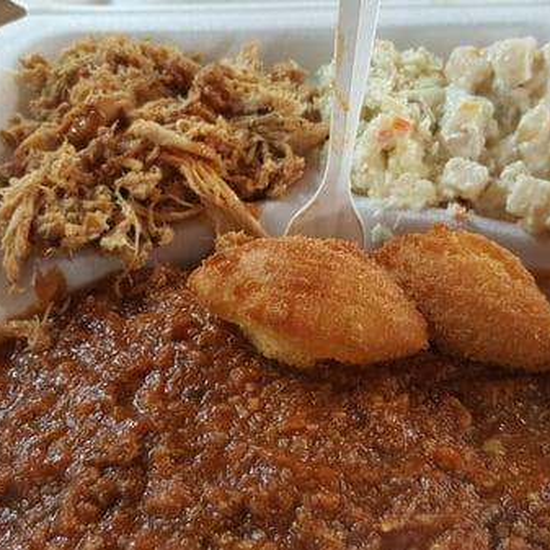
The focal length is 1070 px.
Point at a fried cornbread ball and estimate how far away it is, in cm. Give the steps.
Location: (310, 301)
Edge pixels: (195, 271), (426, 333)
Apparent size = √((426 - 195)² + (333 - 271)²) = 239 px
Real size ≈ 6.4 cm
Depth = focal length · real size / apparent size = 1070 · 6.4 / 239 = 28.7 cm
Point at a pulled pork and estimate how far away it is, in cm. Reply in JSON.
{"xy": [146, 147], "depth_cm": 32.2}
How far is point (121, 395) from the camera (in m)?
0.283
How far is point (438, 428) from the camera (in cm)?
27.5
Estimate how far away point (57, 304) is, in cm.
31.5
